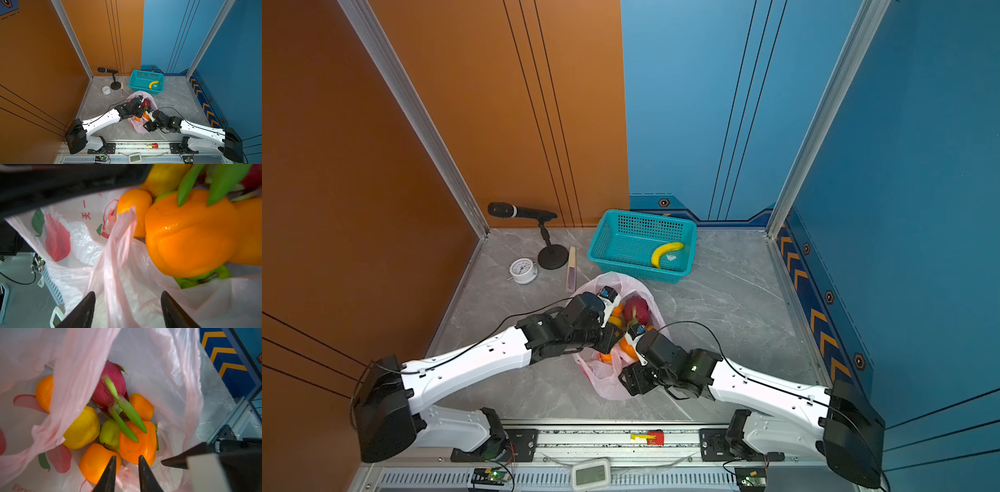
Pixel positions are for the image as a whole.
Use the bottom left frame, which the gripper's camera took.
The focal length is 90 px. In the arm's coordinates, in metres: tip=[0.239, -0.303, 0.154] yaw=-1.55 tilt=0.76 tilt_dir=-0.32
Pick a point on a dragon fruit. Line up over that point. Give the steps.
Dragon fruit: pixel (111, 384)
Spot straight below the gripper: (113, 448)
Error right in the image ≈ -0.012 m
Error up in the image ≈ 0.100 m
Image right, in the arm's axes = (cos(yaw), sin(yaw)) = (cos(-1.55), sin(-1.55)) = (0.021, -1.000)
Image up, in the arm's axes = (-sin(yaw), cos(yaw)) = (1.000, 0.021)
Move = error right * image right + error up * image up = -0.012 * (0.021, -1.000) + 0.100 * (1.000, 0.021) = (0.100, 0.014) m
Goal = tip + move = (0.239, -0.303) + (0.100, 0.014) = (0.339, -0.289) m
Distance to move = sqrt(0.100^2 + 0.014^2) = 0.101 m
Lined up before the move (within 0.02 m)? 0.101 >= 0.02, so no
